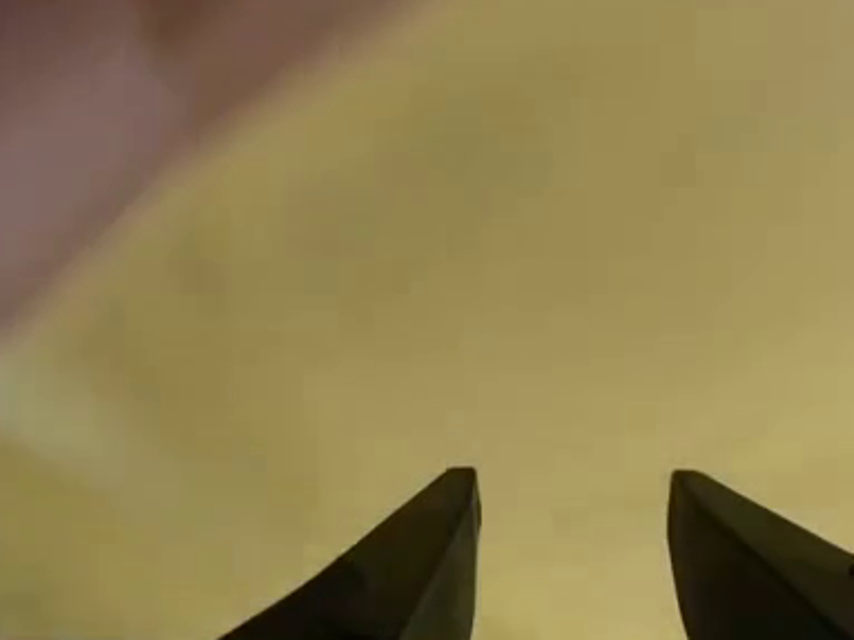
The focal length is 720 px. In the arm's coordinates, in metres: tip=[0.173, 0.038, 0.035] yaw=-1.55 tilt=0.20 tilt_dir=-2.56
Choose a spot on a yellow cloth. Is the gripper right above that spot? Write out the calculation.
Yellow cloth: pixel (768, 228)
Spot straight below the gripper: (550, 371)
Offset right in the picture ≈ 0.040 m
Offset up in the picture ≈ 0.029 m
Picture right, in the arm's axes = (cos(yaw), sin(yaw)) = (cos(-1.55), sin(-1.55)) = (0.021, -1.000)
Picture up, in the arm's axes = (-sin(yaw), cos(yaw)) = (1.000, 0.021)
Move = offset right * picture right + offset up * picture up = 0.040 * (0.021, -1.000) + 0.029 * (1.000, 0.021) = (0.030, -0.039) m
New position = tip + move = (0.173, 0.038) + (0.030, -0.039) = (0.203, -0.001) m
Distance to move = sqrt(0.030^2 + (-0.039)^2) = 0.049 m
Lined up (within 0.02 m)? 0.049 >= 0.02, so no
